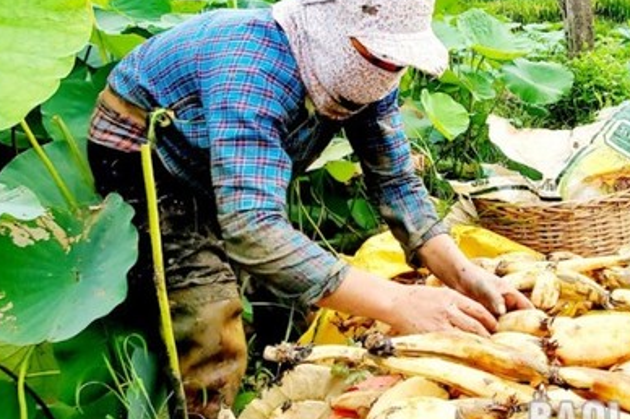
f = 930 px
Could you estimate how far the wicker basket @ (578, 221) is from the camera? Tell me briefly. About 1.88 m from the camera.
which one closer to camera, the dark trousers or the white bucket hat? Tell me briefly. The white bucket hat is in front.
